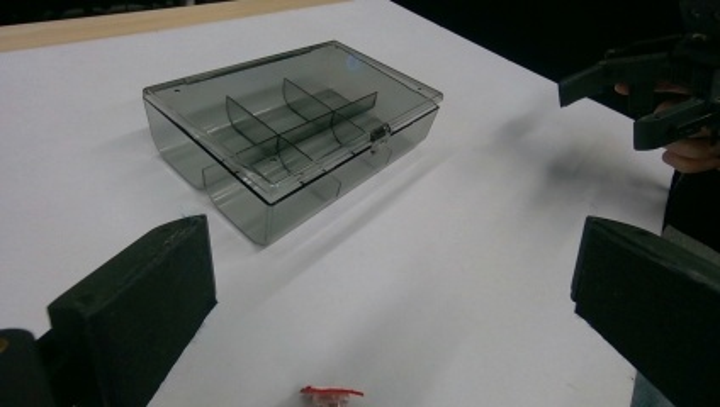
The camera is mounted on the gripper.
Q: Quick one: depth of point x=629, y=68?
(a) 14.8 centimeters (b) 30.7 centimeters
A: b
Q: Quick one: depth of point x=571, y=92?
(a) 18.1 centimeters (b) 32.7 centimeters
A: b
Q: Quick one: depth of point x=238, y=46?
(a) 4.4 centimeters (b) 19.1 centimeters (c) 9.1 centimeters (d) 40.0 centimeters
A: d
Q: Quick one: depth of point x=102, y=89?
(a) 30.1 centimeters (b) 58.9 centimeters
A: a
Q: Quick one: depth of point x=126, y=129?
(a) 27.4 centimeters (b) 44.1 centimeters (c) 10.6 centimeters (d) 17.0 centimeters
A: a
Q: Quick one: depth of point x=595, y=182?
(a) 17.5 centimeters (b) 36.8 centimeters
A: b
